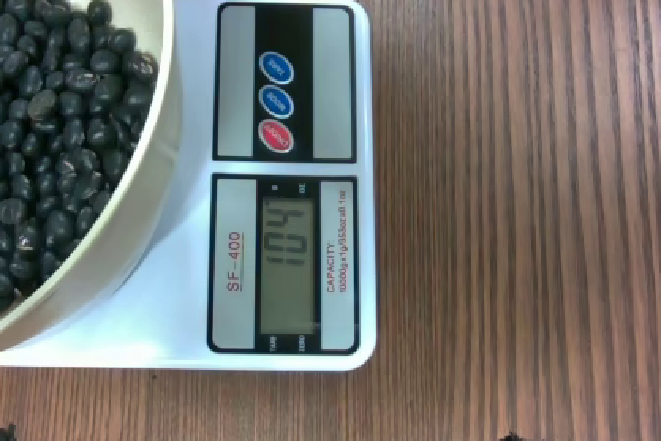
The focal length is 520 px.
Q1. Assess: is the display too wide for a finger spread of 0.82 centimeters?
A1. Yes

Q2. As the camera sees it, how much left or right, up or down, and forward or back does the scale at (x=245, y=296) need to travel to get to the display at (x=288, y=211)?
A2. Right 1.6 centimeters / up 3.2 centimeters / forward 0.5 centimeters

